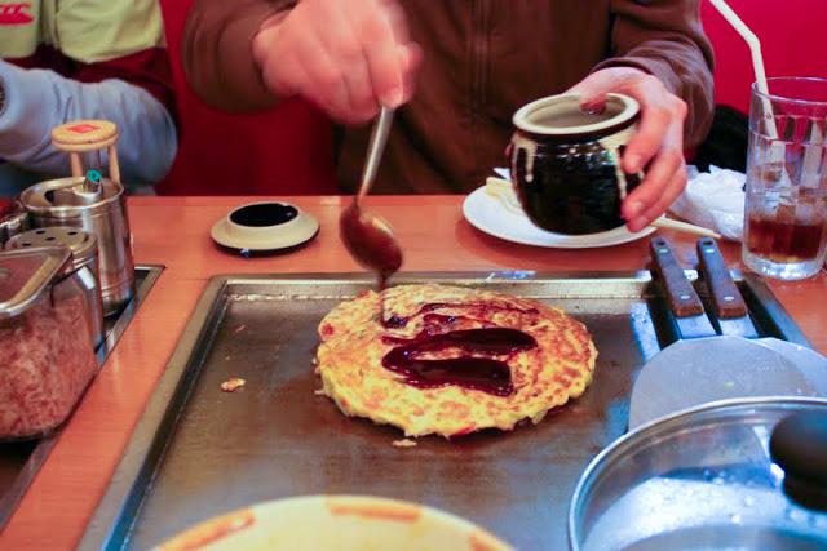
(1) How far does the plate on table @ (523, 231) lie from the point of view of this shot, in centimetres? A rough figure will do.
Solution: Roughly 112 cm.
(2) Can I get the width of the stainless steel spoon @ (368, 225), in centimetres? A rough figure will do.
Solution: Close to 4 cm.
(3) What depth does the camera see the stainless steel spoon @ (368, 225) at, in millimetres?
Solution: 989 mm from the camera.
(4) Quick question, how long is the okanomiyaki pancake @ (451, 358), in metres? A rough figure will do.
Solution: Approximately 0.19 m.
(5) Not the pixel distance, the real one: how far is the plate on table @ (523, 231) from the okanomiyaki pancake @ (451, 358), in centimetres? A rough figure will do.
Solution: Around 22 cm, point to point.
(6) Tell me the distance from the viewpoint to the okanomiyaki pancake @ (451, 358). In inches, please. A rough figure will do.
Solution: About 37 in from the camera.
